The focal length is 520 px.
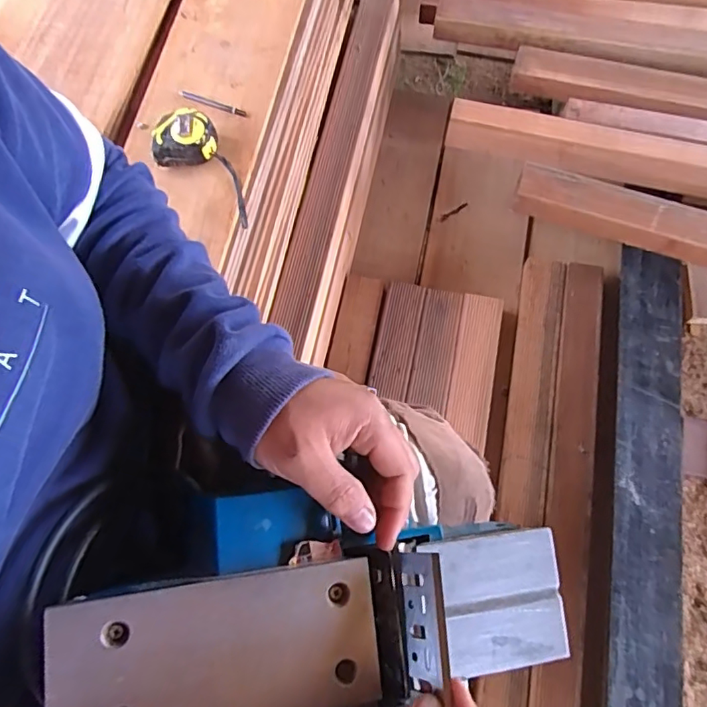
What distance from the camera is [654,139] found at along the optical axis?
0.85 m

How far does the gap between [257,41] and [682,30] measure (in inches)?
31.20

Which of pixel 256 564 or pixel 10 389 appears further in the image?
pixel 256 564

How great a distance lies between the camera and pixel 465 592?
30.4 centimetres

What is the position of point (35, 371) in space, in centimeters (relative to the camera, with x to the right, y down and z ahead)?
(-15.3, 0.9, 24.9)

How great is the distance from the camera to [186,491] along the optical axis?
37.9 centimetres

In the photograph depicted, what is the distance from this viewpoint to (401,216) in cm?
105.6

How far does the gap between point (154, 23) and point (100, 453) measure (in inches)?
31.70

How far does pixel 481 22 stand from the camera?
98.0 centimetres

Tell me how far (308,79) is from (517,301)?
21.40 inches

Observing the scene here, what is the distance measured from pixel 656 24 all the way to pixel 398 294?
704mm

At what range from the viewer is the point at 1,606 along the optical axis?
10.64 inches

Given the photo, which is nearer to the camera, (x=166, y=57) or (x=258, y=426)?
(x=258, y=426)

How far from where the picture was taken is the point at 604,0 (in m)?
1.03

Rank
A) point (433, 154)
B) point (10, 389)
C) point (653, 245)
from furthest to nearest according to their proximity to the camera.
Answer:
point (433, 154) > point (653, 245) > point (10, 389)

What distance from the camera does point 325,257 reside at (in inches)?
33.76

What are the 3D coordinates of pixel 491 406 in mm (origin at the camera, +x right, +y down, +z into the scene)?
(243, 92, 910)

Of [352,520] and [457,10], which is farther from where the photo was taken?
[457,10]

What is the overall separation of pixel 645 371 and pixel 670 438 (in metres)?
0.11

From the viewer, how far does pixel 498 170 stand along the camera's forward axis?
1.06 m

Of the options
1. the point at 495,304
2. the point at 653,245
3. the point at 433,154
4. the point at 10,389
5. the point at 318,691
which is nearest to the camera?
the point at 10,389

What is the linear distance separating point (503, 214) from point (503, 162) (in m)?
0.10

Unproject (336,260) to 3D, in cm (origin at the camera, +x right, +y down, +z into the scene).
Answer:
(-2.9, -16.1, 90.2)
